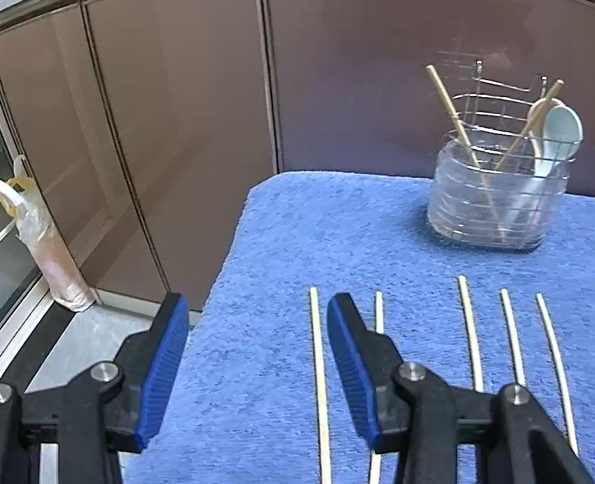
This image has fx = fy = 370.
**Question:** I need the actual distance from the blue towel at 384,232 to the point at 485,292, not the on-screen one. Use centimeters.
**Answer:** 12.6cm

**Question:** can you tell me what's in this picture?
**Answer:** a black two-fingered gripper with blue pads is over a blue towel with several thin sticks on it, and a wire-and-clear-plastic utensil holder stands at the back.

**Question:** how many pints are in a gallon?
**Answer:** 8 pints

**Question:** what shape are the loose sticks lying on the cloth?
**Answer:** long, thin and straight

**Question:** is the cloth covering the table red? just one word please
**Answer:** blue

